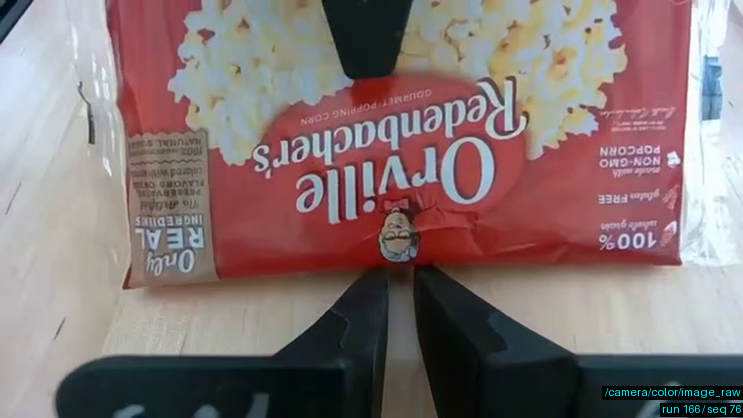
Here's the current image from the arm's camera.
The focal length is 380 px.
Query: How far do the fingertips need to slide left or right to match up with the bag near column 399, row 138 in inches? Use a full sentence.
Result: The horizontal offset in the image from the tool tip to the bag near column 399, row 138 is 0.1 inches left.
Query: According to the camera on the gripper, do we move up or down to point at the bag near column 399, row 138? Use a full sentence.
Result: In image space, the end effector points at the bag near column 399, row 138 after moving up.
